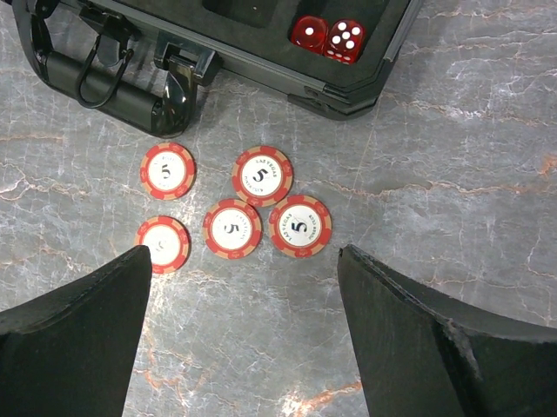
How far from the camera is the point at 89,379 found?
0.087 meters

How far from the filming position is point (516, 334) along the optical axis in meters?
0.066

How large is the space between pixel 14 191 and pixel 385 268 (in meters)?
0.279

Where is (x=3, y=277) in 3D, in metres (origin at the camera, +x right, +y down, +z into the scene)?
(-0.209, 0.053, 0.267)

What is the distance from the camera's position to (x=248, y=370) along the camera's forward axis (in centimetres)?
24.5

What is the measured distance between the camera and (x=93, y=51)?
23.7cm

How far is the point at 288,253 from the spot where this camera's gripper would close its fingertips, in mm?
98

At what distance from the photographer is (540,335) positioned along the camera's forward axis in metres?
0.064

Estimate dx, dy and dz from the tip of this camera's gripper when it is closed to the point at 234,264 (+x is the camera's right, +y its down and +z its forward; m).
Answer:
(-0.016, 0.020, 0.099)

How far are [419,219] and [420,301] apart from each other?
0.513 ft

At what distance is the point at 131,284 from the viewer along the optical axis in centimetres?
11.9

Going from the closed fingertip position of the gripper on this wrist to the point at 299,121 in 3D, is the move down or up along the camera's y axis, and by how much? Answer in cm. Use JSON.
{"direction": "up", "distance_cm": 7.4}

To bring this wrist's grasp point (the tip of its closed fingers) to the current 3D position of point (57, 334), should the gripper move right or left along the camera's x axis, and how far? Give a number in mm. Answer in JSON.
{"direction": "left", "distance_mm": 31}

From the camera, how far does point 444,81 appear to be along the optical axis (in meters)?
0.239

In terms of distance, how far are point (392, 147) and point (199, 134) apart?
12.6 centimetres

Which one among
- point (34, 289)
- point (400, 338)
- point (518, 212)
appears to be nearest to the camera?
point (400, 338)

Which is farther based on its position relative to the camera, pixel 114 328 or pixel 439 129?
pixel 439 129

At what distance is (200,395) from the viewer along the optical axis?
0.247 m

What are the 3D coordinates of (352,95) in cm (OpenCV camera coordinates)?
(3.7, -5.7, 19.3)

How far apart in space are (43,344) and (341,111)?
0.183m

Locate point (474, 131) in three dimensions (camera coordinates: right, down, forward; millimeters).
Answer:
(118, -46, 236)

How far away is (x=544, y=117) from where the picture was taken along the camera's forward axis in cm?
23.2

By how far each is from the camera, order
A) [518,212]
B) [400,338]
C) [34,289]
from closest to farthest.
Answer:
[400,338] < [518,212] < [34,289]

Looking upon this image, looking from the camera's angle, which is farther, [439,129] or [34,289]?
[34,289]

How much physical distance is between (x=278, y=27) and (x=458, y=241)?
16.2cm

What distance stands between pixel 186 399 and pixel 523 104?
0.282 m

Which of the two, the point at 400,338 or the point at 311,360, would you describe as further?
the point at 311,360
